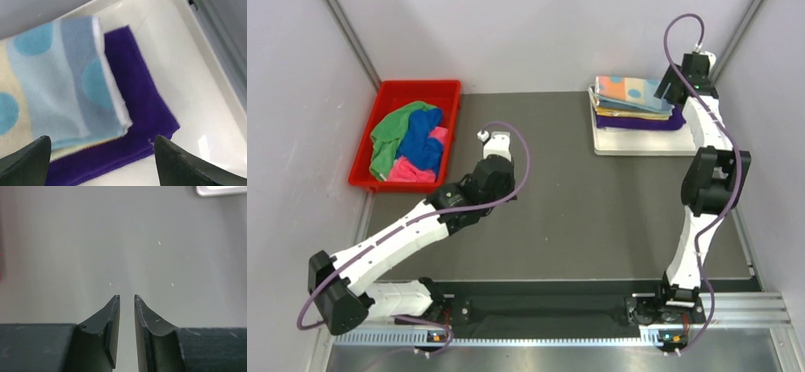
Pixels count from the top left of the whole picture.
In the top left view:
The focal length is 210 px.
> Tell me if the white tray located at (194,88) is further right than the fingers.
Yep.
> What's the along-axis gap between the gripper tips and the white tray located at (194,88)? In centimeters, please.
10.7 centimeters.
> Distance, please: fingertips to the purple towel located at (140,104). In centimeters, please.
10.0 centimeters.
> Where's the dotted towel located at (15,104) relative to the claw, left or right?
Left.
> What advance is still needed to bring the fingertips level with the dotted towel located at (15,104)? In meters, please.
0.065 meters.
